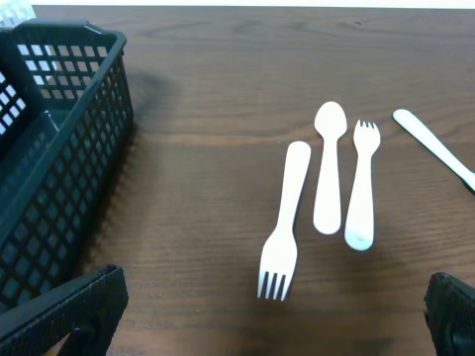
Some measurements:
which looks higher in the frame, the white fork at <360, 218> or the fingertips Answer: The white fork at <360, 218> is higher in the frame.
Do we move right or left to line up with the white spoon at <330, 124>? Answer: Measured against the claw, the white spoon at <330, 124> lies right.
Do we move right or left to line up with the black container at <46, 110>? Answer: Measured against the claw, the black container at <46, 110> lies left.
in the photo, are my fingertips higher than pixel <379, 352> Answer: Yes.
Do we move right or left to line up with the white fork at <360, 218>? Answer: Measured against the claw, the white fork at <360, 218> lies right.
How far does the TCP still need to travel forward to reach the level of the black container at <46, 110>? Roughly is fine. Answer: Looking down the gripper's axis, the fingertips are behind the black container at <46, 110> by 26 centimetres.
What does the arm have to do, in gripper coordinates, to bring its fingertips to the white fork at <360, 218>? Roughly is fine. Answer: In gripper coordinates, the offset from the fingertips to the white fork at <360, 218> is 7 centimetres to the right, 7 centimetres down and 15 centimetres forward.
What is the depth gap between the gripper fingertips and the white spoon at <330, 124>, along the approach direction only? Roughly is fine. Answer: In the gripper's forward direction, the gap from the tips to the white spoon at <330, 124> measures 26 centimetres.
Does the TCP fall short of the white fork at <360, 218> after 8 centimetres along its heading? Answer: Yes
